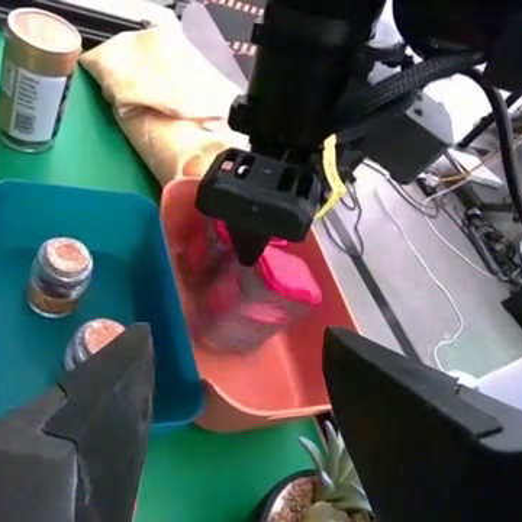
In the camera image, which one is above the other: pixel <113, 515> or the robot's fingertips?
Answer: The robot's fingertips.
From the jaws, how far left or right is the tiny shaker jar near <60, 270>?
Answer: 10.7 cm to the left.
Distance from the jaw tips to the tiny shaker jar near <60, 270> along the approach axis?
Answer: 20.1 cm.
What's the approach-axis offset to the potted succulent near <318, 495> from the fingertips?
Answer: 12.1 cm.
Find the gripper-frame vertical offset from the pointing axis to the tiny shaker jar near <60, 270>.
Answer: 6.0 cm down.
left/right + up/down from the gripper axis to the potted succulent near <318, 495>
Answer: 5.9 cm to the right / 17.5 cm down.
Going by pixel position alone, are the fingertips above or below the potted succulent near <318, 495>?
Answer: Above.
